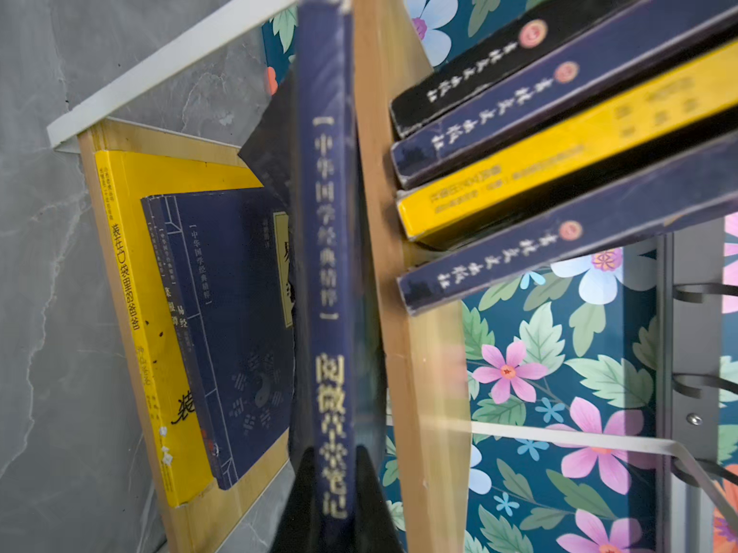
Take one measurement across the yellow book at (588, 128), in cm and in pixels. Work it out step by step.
Physical size ≈ 1.3 cm
Edge pixels: (581, 112), (603, 159)
Apparent size = sqrt((603 - 581)^2 + (159 - 112)^2) = 52 px
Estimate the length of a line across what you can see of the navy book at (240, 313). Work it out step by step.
Physical size ≈ 18.3 cm
Edge pixels: (210, 191), (273, 442)
Apparent size = sqrt((273 - 210)^2 + (442 - 191)^2) = 259 px
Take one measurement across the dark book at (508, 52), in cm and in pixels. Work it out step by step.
Physical size ≈ 1.3 cm
Edge pixels: (496, 31), (519, 69)
Apparent size = sqrt((519 - 496)^2 + (69 - 31)^2) = 44 px
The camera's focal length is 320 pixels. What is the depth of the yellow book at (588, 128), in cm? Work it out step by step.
Depth = focal length * physical size / apparent size = 320 * 1.3 / 52 = 8.0 cm
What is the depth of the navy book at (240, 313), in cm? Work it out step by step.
Depth = focal length * physical size / apparent size = 320 * 18.3 / 259 = 22.6 cm
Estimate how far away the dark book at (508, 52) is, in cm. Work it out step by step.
Depth = focal length * physical size / apparent size = 320 * 1.3 / 44 = 9.5 cm
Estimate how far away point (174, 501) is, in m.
0.21
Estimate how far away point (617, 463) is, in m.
0.35
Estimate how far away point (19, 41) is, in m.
0.19
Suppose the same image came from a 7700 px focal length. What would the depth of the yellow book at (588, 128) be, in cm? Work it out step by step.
Depth = focal length * physical size / apparent size = 7700 * 1.3 / 52 = 192.5 cm
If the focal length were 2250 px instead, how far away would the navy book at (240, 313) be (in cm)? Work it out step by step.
Depth = focal length * physical size / apparent size = 2250 * 18.3 / 259 = 159.0 cm
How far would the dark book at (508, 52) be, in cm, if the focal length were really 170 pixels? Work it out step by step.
Depth = focal length * physical size / apparent size = 170 * 1.3 / 44 = 5.0 cm
